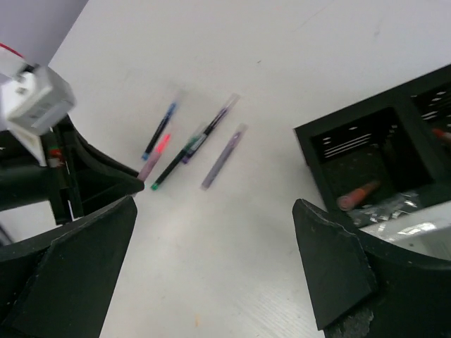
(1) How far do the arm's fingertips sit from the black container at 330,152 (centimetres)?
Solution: 21.8cm.
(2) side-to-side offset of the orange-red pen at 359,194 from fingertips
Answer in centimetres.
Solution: Right by 12.9cm.
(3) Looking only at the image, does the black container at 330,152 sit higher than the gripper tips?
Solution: Yes.
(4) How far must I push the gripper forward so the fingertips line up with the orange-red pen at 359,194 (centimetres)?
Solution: 6.4cm.
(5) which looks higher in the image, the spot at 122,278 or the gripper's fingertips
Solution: The gripper's fingertips.
